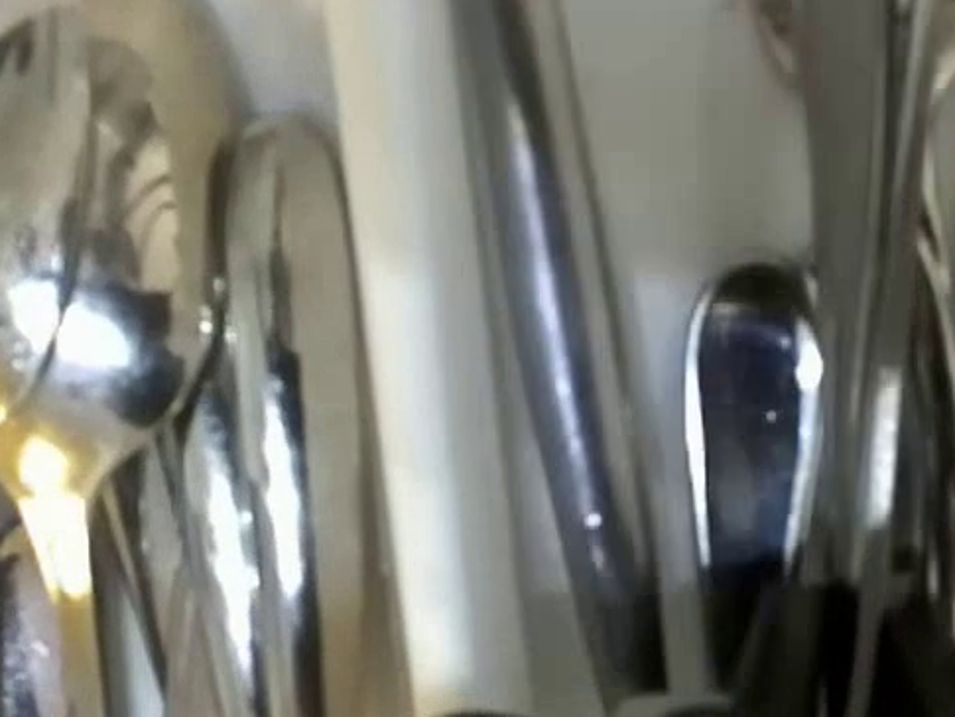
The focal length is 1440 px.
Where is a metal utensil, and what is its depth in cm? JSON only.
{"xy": [751, 341], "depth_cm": 16.7}
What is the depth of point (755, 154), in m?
0.167
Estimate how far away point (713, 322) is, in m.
0.167
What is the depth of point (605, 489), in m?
0.166
